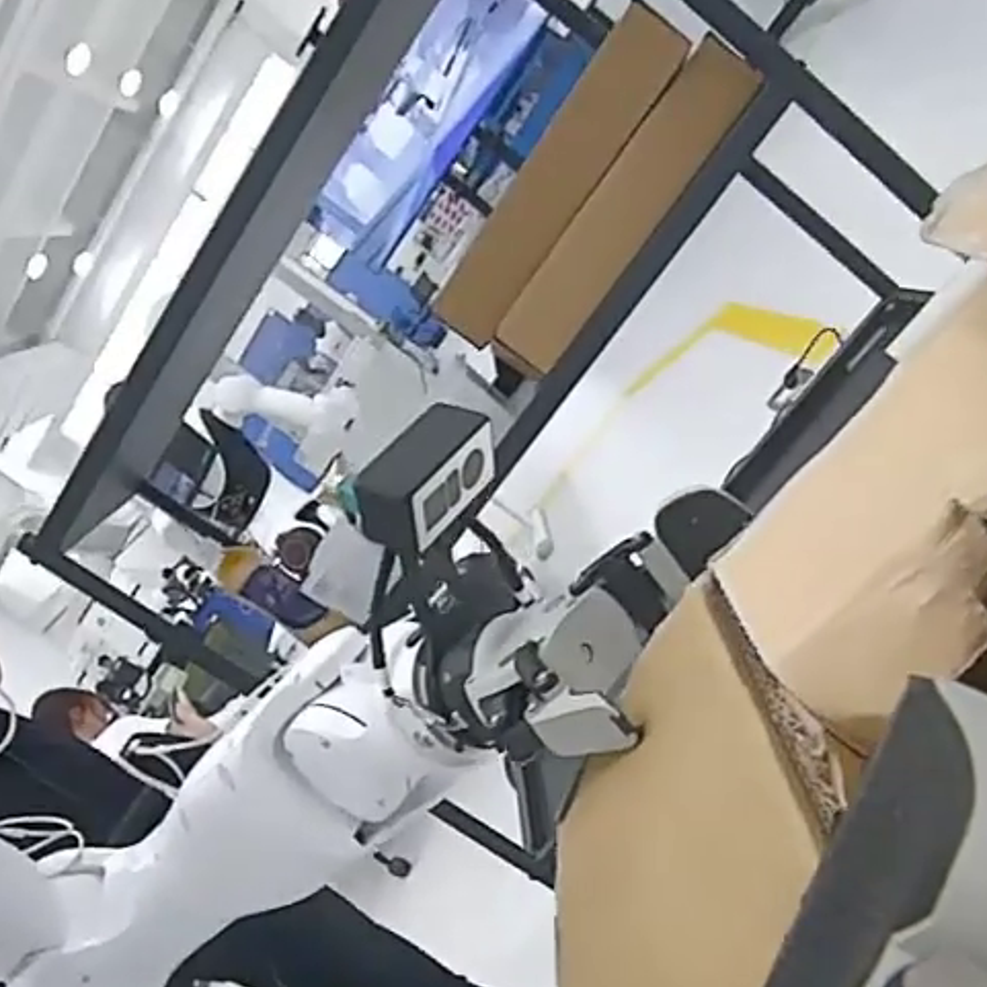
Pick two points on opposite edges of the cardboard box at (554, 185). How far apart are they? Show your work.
True size ≈ 32.2 cm
Edges: (456, 332), (664, 21)
Apparent size = √((664 − 456)² + (332 − 21)²) = 374 px
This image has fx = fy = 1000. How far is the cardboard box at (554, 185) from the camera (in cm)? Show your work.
Depth = focal length × true size ÷ apparent size = 1000 × 32.2 ÷ 374 = 86.1 cm
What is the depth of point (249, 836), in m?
0.58
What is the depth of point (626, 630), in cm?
42.0
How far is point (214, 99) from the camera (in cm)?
537.7
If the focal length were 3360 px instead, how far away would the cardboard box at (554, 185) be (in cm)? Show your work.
Depth = focal length × true size ÷ apparent size = 3360 × 32.2 ÷ 374 = 289.3 cm
